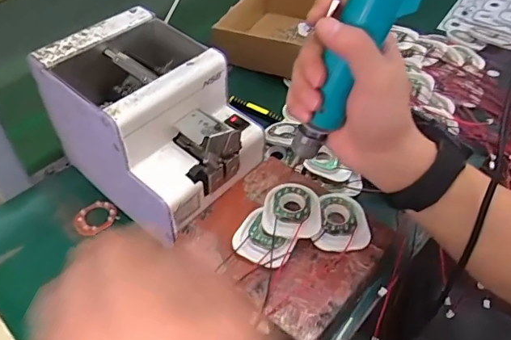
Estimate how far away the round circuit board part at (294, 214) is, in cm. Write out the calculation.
Opposite edges: (262, 211), (320, 211)
Physical span ≈ 5.1 cm
Span in the image = 320 - 262 = 58 px
Focal length ≈ 450 px
Depth = focal length * physical span / span in the image = 450 * 5.1 / 58 = 39.6 cm
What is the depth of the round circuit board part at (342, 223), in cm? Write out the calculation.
Opposite edges: (312, 238), (371, 238)
Physical span ≈ 5.1 cm
Span in the image = 371 - 312 = 59 px
Depth = focal length * physical span / span in the image = 450 * 5.1 / 59 = 38.9 cm
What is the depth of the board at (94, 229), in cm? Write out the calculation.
Opposite edges: (75, 230), (116, 207)
Physical span ≈ 4.7 cm
Span in the image = sqrt((116 - 75)^2 + (230 - 207)^2) = 47 px
Depth = focal length * physical span / span in the image = 450 * 4.7 / 47 = 45.0 cm
